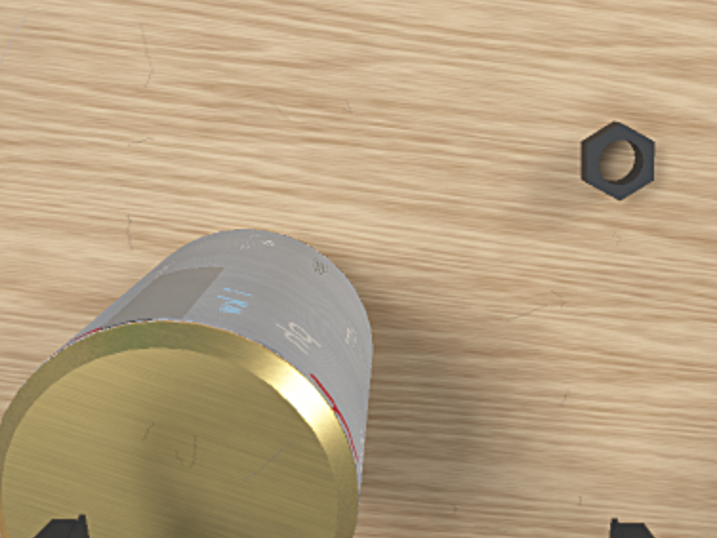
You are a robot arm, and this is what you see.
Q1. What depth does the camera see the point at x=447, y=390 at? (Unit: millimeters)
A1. 293 millimeters, roughly.

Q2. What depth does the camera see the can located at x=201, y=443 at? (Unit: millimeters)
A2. 182 millimeters, roughly.

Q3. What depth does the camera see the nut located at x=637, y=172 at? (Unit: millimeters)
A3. 268 millimeters, roughly.

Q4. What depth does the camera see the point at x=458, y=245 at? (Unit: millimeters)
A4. 283 millimeters, roughly.

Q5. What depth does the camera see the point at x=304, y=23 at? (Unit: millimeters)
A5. 272 millimeters, roughly.

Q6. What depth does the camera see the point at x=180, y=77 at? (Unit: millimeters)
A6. 277 millimeters, roughly.

